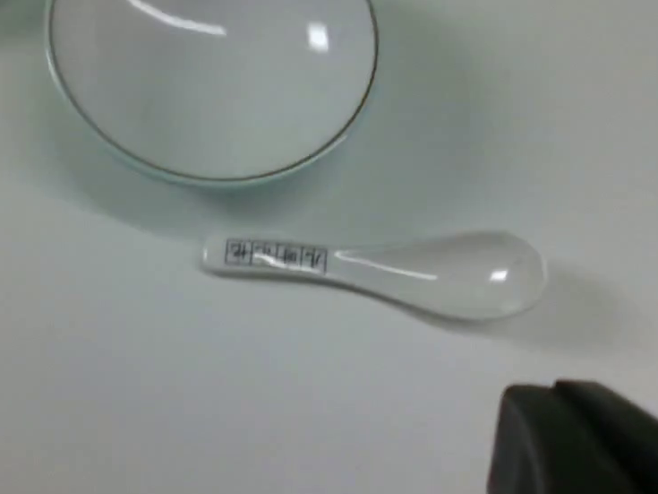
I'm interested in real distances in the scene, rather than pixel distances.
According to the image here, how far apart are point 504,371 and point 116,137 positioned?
0.625 ft

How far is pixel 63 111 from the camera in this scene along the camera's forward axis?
1.123 feet

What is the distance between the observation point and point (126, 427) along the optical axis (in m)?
0.310

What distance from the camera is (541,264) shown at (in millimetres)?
333

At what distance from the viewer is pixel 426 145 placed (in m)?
0.371

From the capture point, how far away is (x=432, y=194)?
0.364 metres

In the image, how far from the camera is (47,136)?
33.8cm

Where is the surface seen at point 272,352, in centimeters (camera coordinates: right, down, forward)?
(-2.3, 4.3, 33.0)

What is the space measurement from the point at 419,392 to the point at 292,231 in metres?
0.084

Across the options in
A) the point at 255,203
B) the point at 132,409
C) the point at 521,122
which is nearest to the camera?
the point at 132,409

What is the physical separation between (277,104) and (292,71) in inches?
0.71

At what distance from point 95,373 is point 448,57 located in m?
0.216

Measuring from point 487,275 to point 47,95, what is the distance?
0.201 meters

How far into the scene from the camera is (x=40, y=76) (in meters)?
0.345

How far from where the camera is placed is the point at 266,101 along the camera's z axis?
362 mm

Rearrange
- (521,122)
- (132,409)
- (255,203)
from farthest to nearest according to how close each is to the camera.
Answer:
(521,122) > (255,203) > (132,409)

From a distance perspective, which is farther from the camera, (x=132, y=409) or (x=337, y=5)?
(x=337, y=5)

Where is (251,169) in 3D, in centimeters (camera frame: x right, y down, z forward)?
(-3.4, -3.4, 35.1)

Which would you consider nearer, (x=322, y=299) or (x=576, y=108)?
(x=322, y=299)

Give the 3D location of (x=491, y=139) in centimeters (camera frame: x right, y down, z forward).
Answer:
(7.3, -4.9, 37.8)

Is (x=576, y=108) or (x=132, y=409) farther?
(x=576, y=108)

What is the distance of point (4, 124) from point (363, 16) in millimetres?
163

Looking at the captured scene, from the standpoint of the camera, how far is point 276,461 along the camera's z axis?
0.318 meters
